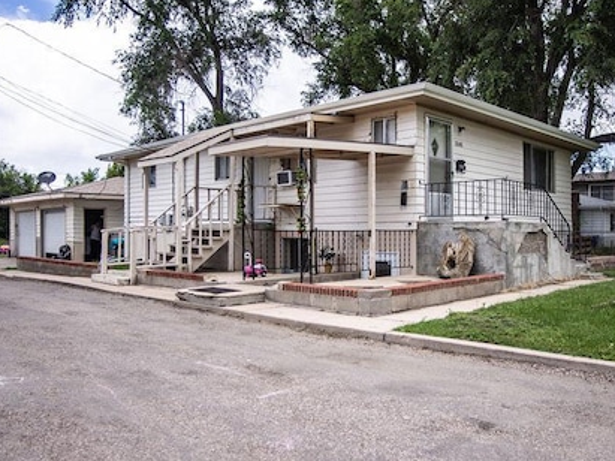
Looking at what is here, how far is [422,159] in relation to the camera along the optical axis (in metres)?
12.9

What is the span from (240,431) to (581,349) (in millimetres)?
4145

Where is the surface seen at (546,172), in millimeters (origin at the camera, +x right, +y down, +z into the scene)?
(7753, -1865, 18144)

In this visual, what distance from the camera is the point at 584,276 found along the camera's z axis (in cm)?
1426

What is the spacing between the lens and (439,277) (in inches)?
472

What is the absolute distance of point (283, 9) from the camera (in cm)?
3324

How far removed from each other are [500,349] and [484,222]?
6.25m

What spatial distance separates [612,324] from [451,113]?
751cm

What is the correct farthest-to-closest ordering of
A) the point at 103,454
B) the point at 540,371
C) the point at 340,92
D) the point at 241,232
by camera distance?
the point at 340,92 → the point at 241,232 → the point at 540,371 → the point at 103,454

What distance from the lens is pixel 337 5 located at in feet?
91.5

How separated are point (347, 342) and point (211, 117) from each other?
27.4m

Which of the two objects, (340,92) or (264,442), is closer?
(264,442)

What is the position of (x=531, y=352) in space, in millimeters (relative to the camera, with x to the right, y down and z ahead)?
(2498, 1357, 6203)

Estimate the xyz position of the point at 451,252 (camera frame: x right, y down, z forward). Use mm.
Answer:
(3001, 453, 11795)

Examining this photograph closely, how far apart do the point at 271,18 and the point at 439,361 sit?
99.9ft

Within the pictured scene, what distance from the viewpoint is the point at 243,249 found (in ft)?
48.7

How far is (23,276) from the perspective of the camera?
17447 mm

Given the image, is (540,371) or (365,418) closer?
(365,418)

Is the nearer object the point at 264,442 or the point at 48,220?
the point at 264,442

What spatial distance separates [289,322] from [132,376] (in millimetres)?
3337

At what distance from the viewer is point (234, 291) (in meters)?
10.9

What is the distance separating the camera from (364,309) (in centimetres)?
898

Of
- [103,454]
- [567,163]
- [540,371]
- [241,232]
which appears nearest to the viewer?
[103,454]
